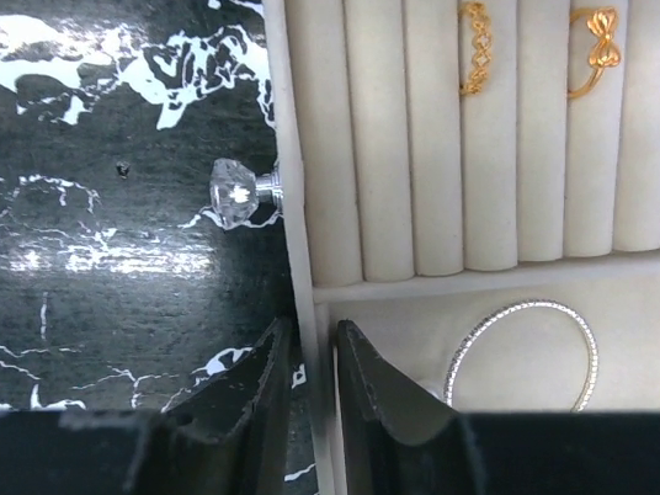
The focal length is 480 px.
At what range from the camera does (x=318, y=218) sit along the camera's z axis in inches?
5.15

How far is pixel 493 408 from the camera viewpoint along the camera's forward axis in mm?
162

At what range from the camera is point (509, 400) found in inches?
6.40

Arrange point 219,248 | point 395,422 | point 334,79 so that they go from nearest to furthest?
point 395,422 → point 334,79 → point 219,248

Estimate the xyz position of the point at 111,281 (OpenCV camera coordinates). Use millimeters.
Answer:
(-66, 10, 144)

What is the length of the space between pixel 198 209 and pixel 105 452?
11.6 centimetres

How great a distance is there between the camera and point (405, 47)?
125mm

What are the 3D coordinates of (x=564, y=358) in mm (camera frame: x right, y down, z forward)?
(79, 37, 161)

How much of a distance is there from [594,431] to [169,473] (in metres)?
0.033

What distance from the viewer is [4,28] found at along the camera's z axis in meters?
0.127

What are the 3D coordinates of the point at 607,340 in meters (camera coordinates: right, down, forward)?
(0.093, 0.031, 0.161)

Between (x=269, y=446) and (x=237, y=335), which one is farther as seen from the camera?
(x=237, y=335)

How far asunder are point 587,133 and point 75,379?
0.169m

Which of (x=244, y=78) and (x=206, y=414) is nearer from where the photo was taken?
(x=206, y=414)

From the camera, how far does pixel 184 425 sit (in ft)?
0.230

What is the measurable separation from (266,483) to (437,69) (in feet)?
0.341

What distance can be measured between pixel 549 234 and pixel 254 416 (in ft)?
0.338

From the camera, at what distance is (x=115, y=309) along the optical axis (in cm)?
14.6

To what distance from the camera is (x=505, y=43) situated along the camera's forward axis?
0.125m

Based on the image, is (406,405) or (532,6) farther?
(532,6)

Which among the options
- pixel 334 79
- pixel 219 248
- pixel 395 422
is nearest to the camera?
pixel 395 422

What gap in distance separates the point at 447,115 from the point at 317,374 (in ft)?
0.256

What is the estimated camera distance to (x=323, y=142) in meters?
0.127
